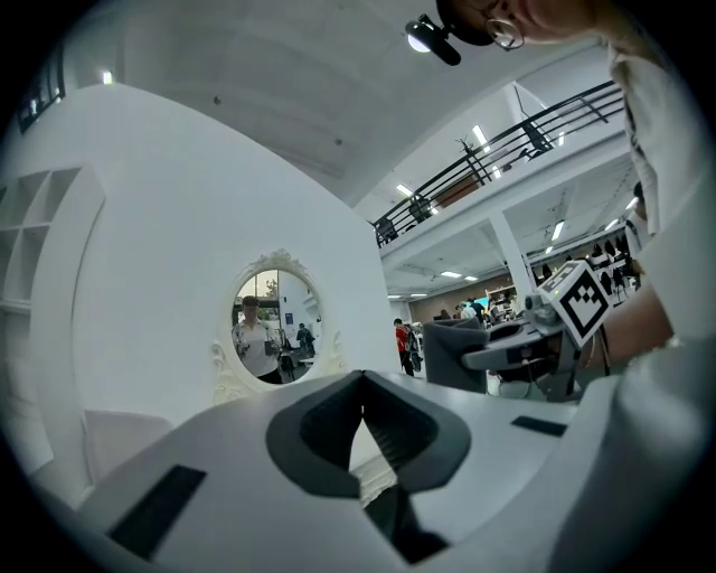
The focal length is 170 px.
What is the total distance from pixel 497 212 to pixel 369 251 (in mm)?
2190

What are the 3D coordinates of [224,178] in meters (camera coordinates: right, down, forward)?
(-0.764, -0.622, 0.715)

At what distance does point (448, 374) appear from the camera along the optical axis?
0.207m

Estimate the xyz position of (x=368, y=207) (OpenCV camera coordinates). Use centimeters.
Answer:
(32.5, -247.7, 495.4)

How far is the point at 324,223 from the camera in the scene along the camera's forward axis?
3.558 ft

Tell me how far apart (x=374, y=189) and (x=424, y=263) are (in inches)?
99.40

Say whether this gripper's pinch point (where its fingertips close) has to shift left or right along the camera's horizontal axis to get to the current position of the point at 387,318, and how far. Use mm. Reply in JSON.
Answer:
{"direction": "right", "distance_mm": 205}

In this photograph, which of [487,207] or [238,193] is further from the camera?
[487,207]

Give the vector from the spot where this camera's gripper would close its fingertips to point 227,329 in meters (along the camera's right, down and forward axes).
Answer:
(-0.542, 0.121, 0.472)

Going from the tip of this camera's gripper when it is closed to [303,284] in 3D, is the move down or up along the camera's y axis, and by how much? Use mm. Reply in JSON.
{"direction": "up", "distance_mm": 66}

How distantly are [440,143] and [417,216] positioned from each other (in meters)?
1.982

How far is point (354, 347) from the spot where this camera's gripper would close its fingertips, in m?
0.872

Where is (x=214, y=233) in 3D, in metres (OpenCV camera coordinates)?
(-0.677, -0.254, 0.635)

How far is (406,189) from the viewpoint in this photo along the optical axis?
4310mm

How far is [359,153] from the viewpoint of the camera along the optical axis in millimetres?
3687

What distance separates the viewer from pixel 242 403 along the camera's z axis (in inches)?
2.51

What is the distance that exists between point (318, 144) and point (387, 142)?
1.726 metres

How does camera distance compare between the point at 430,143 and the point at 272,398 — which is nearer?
the point at 272,398

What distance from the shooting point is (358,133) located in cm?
318.3

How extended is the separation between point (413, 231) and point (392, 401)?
329.7 centimetres

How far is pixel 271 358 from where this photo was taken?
2.240ft

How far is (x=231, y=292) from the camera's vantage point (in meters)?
0.629

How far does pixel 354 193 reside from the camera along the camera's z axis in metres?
4.747

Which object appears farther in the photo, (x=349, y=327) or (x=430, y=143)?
(x=430, y=143)

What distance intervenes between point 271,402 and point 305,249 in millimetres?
935

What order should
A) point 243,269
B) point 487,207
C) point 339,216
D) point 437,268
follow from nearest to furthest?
1. point 243,269
2. point 339,216
3. point 487,207
4. point 437,268

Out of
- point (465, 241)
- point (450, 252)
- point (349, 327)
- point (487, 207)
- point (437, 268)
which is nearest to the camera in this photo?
point (349, 327)
